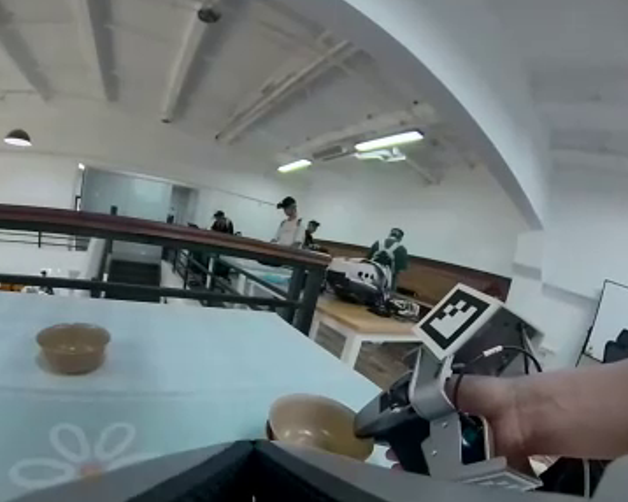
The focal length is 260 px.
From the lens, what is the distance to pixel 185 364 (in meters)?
0.396

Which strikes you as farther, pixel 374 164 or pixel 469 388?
pixel 374 164

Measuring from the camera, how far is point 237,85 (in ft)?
14.054

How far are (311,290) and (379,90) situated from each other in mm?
3681

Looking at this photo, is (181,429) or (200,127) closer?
(181,429)

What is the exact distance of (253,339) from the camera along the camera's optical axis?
2.005ft

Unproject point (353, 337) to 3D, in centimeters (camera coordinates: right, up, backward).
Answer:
(18.3, -37.3, -113.8)

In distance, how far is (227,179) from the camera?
19.380 ft

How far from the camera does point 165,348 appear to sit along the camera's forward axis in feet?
1.415

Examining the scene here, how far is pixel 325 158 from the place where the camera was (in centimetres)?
530.8

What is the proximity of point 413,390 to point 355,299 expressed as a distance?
5.037 feet

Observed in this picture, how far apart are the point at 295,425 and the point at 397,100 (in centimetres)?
452.0

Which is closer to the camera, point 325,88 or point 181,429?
point 181,429

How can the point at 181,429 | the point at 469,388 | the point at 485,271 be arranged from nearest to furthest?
the point at 469,388
the point at 181,429
the point at 485,271

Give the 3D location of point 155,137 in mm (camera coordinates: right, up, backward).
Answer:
(-3217, 2601, -5002)

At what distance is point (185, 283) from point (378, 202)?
4126 millimetres

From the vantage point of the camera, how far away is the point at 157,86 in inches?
168.03

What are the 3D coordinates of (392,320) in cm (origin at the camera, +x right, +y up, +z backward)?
(45.5, -38.0, -150.1)

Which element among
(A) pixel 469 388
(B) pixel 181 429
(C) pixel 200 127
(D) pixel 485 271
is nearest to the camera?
(A) pixel 469 388

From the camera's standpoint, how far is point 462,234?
4395mm

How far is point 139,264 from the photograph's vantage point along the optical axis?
17.101 feet

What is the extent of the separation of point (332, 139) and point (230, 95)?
6.713 ft

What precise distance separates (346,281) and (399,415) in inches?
53.86
